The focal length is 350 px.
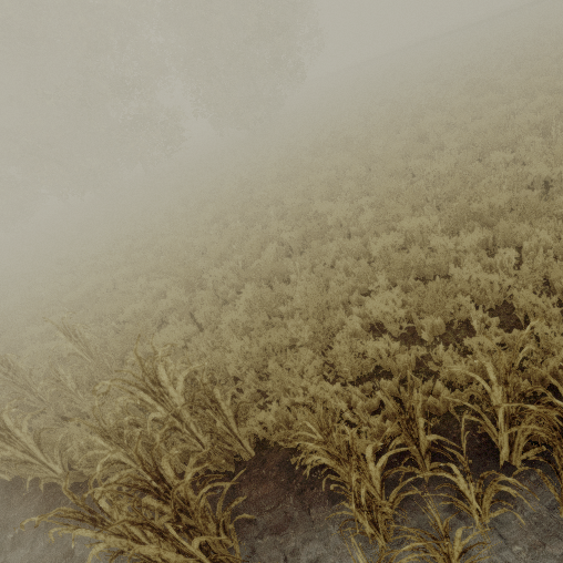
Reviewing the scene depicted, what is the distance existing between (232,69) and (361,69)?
21.5 meters

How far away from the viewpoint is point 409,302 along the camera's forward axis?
538cm

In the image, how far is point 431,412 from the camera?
4.03 meters

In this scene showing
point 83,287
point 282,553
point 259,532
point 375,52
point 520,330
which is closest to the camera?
point 282,553

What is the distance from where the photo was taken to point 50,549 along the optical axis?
4.72 m

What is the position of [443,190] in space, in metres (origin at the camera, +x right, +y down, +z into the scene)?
(3.57, -2.00, 7.55)

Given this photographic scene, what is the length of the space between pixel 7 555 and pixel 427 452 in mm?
5626

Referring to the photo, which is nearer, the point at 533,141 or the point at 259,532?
the point at 259,532

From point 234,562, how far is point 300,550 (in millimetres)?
668

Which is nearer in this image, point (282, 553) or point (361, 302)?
point (282, 553)

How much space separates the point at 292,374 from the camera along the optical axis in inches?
197

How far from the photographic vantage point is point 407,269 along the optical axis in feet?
19.6

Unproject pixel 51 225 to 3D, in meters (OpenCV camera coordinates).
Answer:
(-16.24, -3.97, 26.37)

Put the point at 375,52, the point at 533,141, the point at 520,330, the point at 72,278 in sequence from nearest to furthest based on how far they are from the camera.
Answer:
the point at 520,330
the point at 533,141
the point at 72,278
the point at 375,52

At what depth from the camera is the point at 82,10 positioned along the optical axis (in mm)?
18779

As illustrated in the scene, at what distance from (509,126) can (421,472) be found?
982cm

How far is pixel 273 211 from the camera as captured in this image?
11117 mm

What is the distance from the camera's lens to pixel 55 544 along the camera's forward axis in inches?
187

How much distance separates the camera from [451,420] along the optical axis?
3.88 meters

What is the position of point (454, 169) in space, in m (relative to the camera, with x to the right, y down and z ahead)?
(4.23, -2.73, 8.37)

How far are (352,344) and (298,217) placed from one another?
5.40m

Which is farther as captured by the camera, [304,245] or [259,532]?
[304,245]

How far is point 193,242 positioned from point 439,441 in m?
9.02
